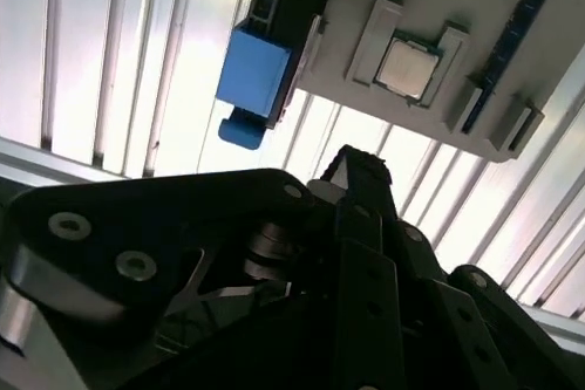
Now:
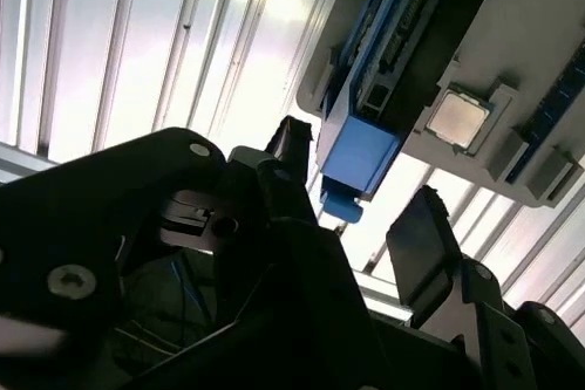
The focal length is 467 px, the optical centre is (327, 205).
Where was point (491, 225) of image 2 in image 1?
[458, 185]
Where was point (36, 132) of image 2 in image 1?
out of view
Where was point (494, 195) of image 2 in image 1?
[457, 151]
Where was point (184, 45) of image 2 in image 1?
[122, 6]
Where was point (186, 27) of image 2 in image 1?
out of view
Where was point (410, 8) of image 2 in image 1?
out of view
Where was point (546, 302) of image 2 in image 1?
[524, 266]
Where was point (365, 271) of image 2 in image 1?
hidden
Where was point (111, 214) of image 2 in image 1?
on the gripper
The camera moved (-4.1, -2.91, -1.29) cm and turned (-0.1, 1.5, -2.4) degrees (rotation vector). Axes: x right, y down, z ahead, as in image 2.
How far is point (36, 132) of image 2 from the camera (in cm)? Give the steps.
Same point in image 1: out of view, so can't triangulate
Depth ≈ 35.0 cm
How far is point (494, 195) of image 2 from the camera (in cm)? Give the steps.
Same point in image 1: (457, 151)
Lens distortion: small
Without the rotation = (457, 151) rotated by (0.1, -1.5, 2.4) degrees = (446, 156)
Shift in x = 446 - 494 = -48 px
Pixels from centre = 446 - 327 = 119 px
Depth = (focal length × move right - pixels from centre × move ahead) / shift = (467 × (-4.1) - 119 × (-1.29)) / (-48) = (-1914.7 - (-153.51)) / (-48) = -1761.19 / (-48) = 36.7 cm
